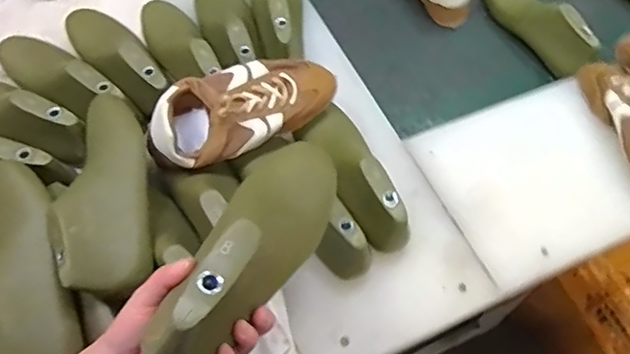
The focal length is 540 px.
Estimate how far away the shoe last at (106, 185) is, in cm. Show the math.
Edge pixels: (99, 94), (109, 297)
Physical size ≈ 22.5 cm
Apparent size = √((109 − 99)² + (297 − 94)²) = 203 px
Depth = focal length × physical size ÷ apparent size = 540 × 22.5 ÷ 203 = 59.9 cm
